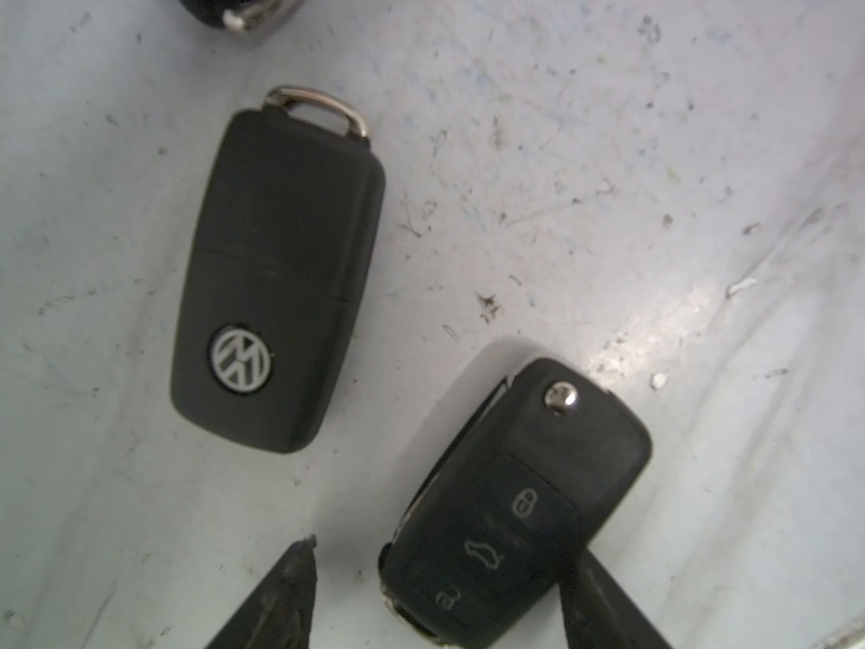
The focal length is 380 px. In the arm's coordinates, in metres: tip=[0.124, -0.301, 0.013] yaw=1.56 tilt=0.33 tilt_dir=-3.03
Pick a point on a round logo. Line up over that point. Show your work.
Round logo: pixel (239, 351)
Spot straight below the gripper: (419, 553)
Gap right in the image: about -0.035 m
Gap up in the image: about 0.051 m
Image right, in the arm's axes = (cos(yaw), sin(yaw)) = (cos(1.56), sin(1.56)) = (0.011, 1.000)
Image up, in the arm's axes = (-sin(yaw), cos(yaw)) = (-1.000, 0.011)
Move = gap right * image right + gap up * image up = -0.035 * (0.011, 1.000) + 0.051 * (-1.000, 0.011) = (-0.051, -0.034) m
New position = tip + move = (0.124, -0.301) + (-0.051, -0.034) = (0.073, -0.335) m
Length of the move = sqrt((-0.051)^2 + (-0.034)^2) = 0.061 m
Lined up before moving (within 0.02 m)? 0.061 >= 0.02, so no
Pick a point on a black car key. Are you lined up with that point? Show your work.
Black car key: pixel (295, 189)
Spot straight below the gripper: (419, 553)
Gap right in the image: about -0.022 m
Gap up in the image: about 0.080 m
Image right, in the arm's axes = (cos(yaw), sin(yaw)) = (cos(1.56), sin(1.56)) = (0.011, 1.000)
Image up, in the arm's axes = (-sin(yaw), cos(yaw)) = (-1.000, 0.011)
Move = gap right * image right + gap up * image up = -0.022 * (0.011, 1.000) + 0.080 * (-1.000, 0.011) = (-0.080, -0.021) m
New position = tip + move = (0.124, -0.301) + (-0.080, -0.021) = (0.044, -0.322) m
Length of the move = sqrt((-0.080)^2 + (-0.021)^2) = 0.083 m
Lined up (within 0.02 m)? 0.083 >= 0.02, so no
